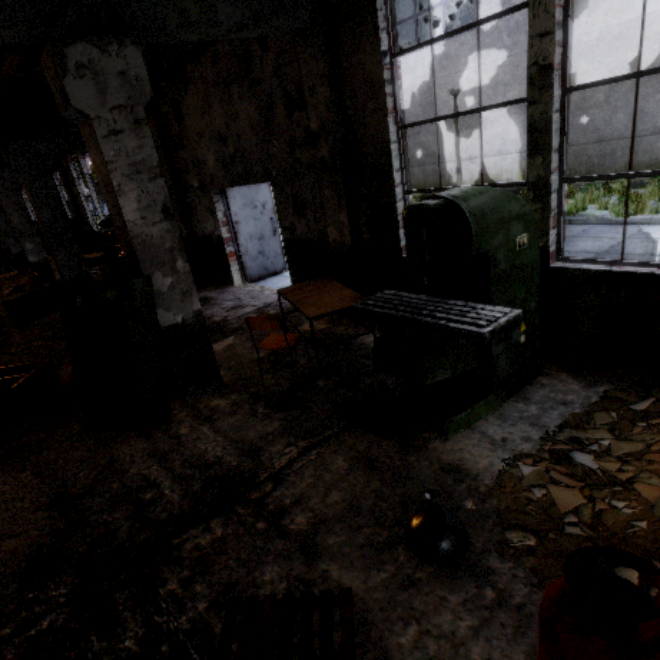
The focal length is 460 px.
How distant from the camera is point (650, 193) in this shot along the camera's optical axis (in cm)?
1170

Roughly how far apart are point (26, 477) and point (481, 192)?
5.32m

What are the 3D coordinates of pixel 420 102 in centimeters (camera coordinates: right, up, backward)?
(308, 799, -1703)

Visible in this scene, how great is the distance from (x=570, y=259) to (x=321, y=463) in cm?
326

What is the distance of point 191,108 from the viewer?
9358 mm

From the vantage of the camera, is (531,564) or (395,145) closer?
(531,564)

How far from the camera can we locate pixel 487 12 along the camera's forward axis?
14.4 m

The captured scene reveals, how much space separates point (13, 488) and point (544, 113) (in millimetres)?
6401

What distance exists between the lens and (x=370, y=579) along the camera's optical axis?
2929 millimetres

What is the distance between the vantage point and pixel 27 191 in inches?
356

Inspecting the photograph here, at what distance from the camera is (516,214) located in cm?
420

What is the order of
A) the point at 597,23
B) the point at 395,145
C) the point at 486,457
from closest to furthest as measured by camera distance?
the point at 486,457 < the point at 395,145 < the point at 597,23

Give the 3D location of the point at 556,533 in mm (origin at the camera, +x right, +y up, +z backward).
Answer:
(1462, -1339, -3084)

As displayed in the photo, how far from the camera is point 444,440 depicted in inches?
164

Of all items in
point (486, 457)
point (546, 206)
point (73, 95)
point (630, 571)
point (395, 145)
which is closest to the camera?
point (630, 571)

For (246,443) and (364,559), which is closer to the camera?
(364,559)

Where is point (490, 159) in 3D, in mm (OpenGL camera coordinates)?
(5137, 5514, -15871)

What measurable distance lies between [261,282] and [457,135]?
6968mm

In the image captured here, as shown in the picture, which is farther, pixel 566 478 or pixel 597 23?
pixel 597 23

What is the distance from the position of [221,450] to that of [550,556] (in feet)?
9.71

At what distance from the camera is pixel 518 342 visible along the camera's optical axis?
4.67 meters

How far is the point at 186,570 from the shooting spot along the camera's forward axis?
317cm

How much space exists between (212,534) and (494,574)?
6.67 feet
